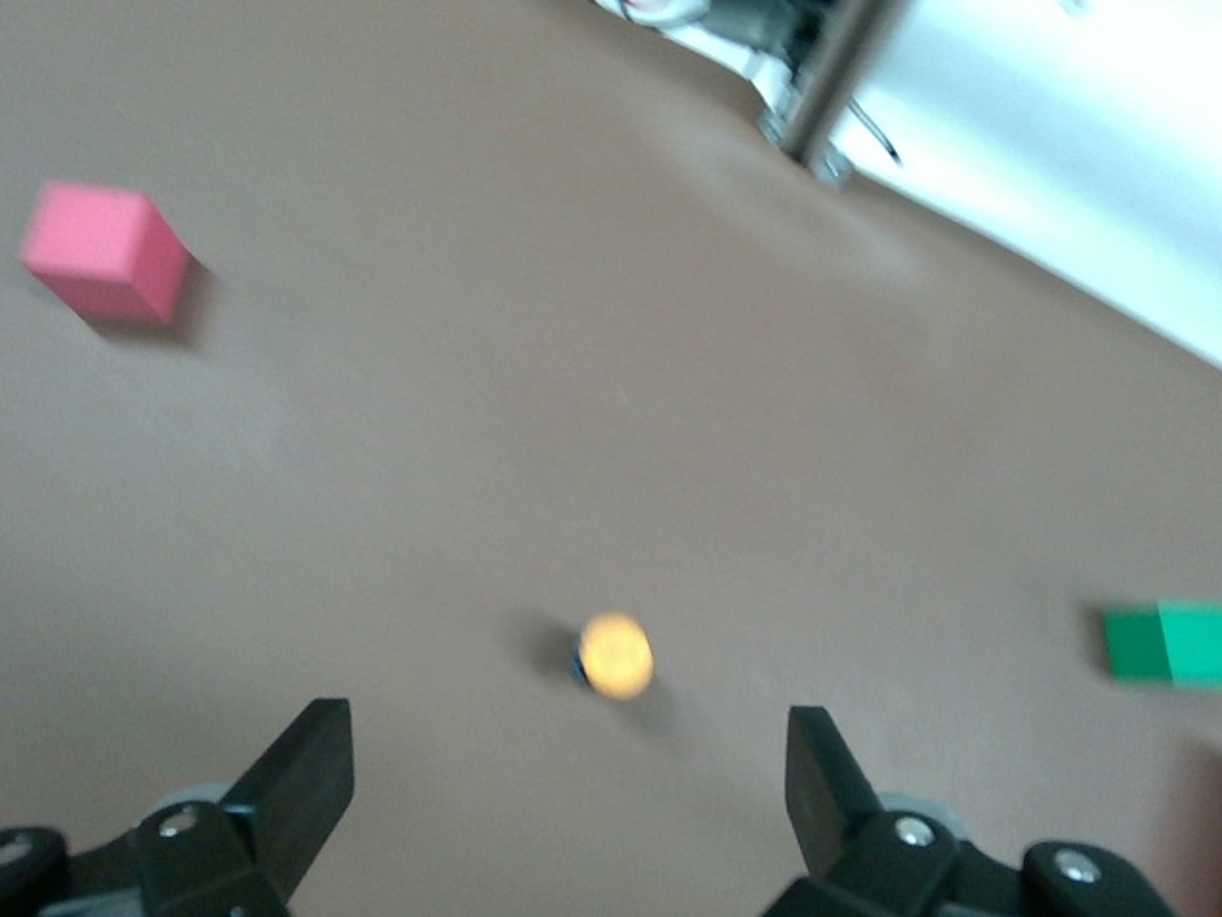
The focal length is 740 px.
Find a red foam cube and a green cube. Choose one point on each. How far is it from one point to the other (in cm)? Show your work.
Red foam cube: pixel (100, 247), depth ~ 45.0 cm
Green cube: pixel (1169, 640), depth ~ 47.7 cm
Difference across the image ~ 72.0 cm
Depth difference = 47.7 - 45.0 = 2.7 cm
Straight-line distance = sqrt(difference across the image**2 + depth difference**2) = sqrt(72.0**2 + 2.7**2) = 72.1 cm
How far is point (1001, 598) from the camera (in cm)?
51.7
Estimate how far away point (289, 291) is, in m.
0.518
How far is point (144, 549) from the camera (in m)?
0.455
